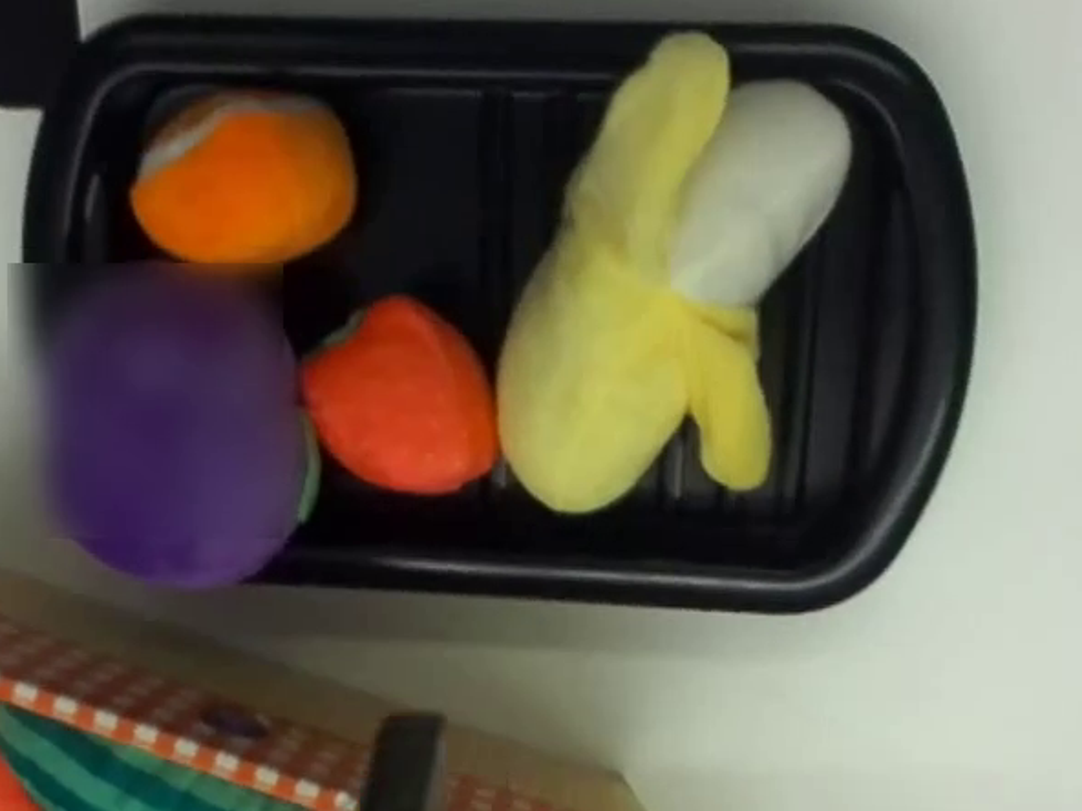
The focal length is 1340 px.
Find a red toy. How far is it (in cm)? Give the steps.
Location: (403, 395)
Opposite edges: (359, 320), (446, 493)
Span in pixels = √((446 - 359)² + (493 - 320)²) = 194 px
Actual span ≈ 5.2 cm
Distance from the camera = focal length × actual span / span in pixels = 1340 × 5.2 / 194 = 35.9 cm
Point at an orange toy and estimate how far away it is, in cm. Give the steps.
Location: (247, 179)
Opposite edges: (136, 181), (357, 181)
Span in pixels = 357 - 136 = 221 px
Actual span ≈ 5.6 cm
Distance from the camera = focal length × actual span / span in pixels = 1340 × 5.6 / 221 = 34.0 cm
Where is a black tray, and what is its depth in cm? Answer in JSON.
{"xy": [940, 293], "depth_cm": 33.9}
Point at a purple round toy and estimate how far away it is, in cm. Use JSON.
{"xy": [174, 426], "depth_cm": 33.6}
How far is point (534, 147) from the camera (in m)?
0.369
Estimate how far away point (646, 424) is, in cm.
34.5
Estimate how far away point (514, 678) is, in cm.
42.7
